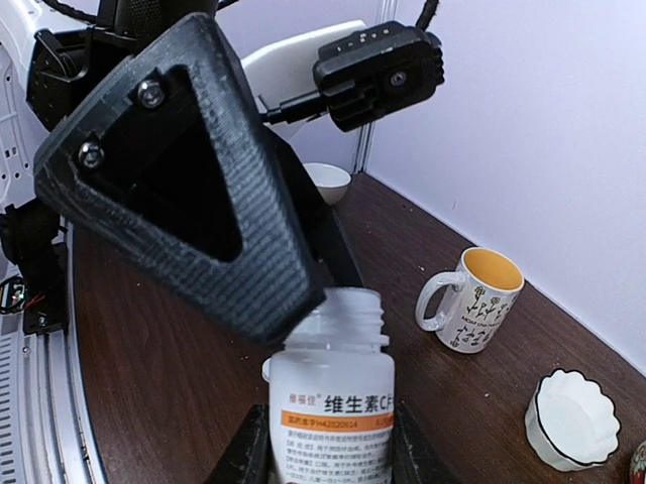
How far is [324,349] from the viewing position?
0.255 ft

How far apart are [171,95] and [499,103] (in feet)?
2.181

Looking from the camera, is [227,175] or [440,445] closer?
[227,175]

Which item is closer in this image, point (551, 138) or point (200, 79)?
point (200, 79)

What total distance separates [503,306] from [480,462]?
182mm

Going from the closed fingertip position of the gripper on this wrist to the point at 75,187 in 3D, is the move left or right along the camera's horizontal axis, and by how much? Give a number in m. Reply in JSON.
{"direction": "left", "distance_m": 0.061}

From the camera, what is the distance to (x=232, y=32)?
56.8 centimetres

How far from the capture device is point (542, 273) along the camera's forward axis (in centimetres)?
57.4

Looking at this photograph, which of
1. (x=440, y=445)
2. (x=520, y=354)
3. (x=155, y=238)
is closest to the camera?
(x=155, y=238)

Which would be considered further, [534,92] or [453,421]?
[534,92]

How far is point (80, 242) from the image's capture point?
19.28 inches

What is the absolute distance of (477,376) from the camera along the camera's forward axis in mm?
388

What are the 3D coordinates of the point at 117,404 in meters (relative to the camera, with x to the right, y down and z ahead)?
(-0.222, 0.175, 0.287)

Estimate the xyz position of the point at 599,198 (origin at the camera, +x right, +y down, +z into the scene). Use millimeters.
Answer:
(462, -71, 454)

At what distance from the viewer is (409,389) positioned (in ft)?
1.204

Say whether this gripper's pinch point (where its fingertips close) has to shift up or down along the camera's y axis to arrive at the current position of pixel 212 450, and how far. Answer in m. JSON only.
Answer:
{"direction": "down", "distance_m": 0.147}

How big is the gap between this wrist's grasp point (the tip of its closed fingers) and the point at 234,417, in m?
0.269

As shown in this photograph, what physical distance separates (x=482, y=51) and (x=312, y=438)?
0.722m

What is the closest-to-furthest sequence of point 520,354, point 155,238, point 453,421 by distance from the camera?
point 155,238 < point 453,421 < point 520,354

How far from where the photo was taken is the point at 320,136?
834mm

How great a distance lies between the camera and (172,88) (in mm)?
70

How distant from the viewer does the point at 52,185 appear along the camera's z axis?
0.065 meters

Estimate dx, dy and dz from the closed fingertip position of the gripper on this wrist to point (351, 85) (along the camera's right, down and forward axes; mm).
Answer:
(8, -115, 32)

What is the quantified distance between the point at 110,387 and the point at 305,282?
1.227 ft

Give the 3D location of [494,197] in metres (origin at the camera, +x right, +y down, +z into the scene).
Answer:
(0.336, -0.087, 0.634)

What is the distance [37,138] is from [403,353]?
700 mm

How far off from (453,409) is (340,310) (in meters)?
0.349
